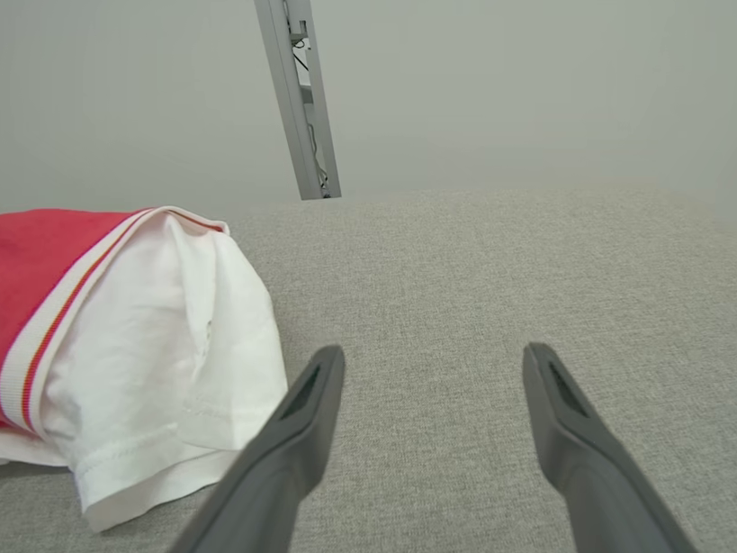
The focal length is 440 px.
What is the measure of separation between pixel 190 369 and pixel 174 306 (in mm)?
29

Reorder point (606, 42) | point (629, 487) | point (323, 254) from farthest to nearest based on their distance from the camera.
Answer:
point (606, 42), point (323, 254), point (629, 487)

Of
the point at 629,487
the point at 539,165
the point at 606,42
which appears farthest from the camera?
the point at 539,165

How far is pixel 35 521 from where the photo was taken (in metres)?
0.18

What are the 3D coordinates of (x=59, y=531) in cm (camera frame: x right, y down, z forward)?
(-12.2, 10.1, 17.8)

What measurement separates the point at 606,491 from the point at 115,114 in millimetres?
807

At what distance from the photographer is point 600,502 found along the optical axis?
0.198 ft

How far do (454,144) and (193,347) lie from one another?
2.038 ft

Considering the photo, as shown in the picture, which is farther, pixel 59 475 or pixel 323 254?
pixel 323 254

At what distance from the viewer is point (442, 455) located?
18.3cm

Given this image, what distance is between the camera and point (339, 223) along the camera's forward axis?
398 mm

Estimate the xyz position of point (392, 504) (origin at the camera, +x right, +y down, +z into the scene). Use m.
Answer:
(0.009, 0.090, 0.168)

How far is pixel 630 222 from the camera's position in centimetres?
35.5

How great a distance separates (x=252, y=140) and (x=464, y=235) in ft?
1.58

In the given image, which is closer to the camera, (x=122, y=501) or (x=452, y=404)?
(x=122, y=501)

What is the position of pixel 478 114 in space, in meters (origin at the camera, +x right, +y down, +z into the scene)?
(0.172, -0.253, 0.701)

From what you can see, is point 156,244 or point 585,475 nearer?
point 585,475

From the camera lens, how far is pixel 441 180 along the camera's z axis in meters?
0.76

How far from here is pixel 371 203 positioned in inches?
17.35

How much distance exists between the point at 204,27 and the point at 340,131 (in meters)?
0.22

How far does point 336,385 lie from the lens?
95mm

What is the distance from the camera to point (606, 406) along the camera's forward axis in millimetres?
193

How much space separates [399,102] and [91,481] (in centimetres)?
65.0
